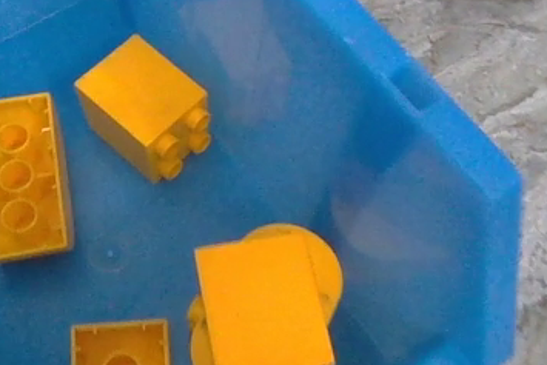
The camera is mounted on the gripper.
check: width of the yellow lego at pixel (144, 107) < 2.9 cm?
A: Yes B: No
B
